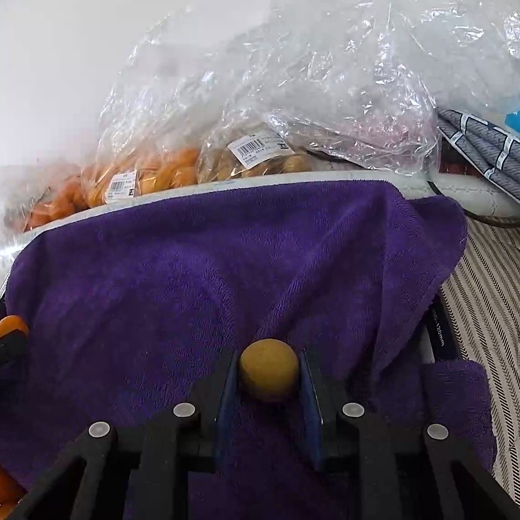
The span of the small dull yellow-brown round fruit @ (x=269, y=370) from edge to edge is 0.024 m.
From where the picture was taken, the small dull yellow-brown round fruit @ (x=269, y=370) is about 0.105 m away.
